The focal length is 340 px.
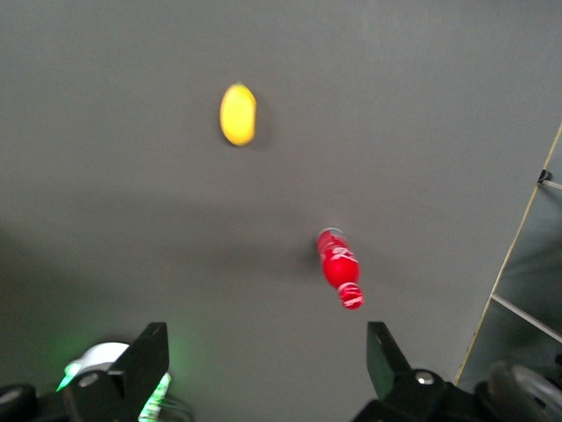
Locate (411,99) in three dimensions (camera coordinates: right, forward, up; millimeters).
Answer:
(195, 520, 172)

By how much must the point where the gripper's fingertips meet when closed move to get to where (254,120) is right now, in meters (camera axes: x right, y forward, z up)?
(-0.037, 0.362, 0.192)

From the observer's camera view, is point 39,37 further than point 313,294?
No

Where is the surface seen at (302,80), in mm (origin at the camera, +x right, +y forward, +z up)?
(26, 504, 195)

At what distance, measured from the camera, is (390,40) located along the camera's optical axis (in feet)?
1.616

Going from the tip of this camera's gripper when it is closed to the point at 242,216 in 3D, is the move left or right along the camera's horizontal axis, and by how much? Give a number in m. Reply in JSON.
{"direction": "left", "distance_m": 0.060}

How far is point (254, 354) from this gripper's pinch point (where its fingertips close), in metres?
0.543

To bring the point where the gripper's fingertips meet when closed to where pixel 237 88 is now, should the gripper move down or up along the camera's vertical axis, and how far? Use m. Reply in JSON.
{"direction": "up", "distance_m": 0.228}

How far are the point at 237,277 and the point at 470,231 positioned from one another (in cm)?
41.8

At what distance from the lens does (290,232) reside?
0.577m

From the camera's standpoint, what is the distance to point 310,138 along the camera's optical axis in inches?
20.87

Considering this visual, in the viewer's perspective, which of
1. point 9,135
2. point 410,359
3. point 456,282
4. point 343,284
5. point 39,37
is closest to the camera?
point 343,284

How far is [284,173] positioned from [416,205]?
23.2 centimetres

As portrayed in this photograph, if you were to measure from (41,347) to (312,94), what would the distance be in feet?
2.177

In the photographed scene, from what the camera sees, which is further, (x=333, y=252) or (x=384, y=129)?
(x=384, y=129)

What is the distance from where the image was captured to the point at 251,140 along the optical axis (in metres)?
0.527

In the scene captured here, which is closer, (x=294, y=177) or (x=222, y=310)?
(x=294, y=177)

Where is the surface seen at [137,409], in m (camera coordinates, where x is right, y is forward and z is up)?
(-0.051, 0.115, -0.068)

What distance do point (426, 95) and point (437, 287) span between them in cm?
34.2

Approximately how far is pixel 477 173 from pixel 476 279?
0.202 metres

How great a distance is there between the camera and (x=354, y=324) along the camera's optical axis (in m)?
0.639

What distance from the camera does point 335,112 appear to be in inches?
20.48

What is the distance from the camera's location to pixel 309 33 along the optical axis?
48.5cm

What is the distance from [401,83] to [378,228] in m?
0.234

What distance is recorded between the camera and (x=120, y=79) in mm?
492

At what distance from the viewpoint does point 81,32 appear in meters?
0.471

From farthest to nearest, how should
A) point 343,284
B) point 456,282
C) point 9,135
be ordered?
point 456,282
point 9,135
point 343,284
